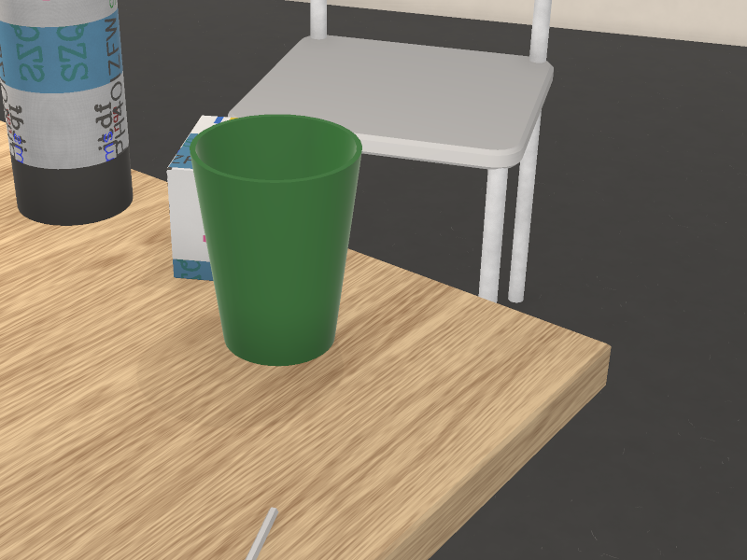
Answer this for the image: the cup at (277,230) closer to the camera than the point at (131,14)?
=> yep
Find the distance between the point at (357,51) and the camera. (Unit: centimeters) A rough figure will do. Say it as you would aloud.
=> two hundred five centimetres
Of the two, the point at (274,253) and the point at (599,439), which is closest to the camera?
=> the point at (274,253)
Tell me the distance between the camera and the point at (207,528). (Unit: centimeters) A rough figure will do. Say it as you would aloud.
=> fifty-four centimetres
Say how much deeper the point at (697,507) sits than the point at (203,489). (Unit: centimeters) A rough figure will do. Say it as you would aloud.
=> one hundred nineteen centimetres
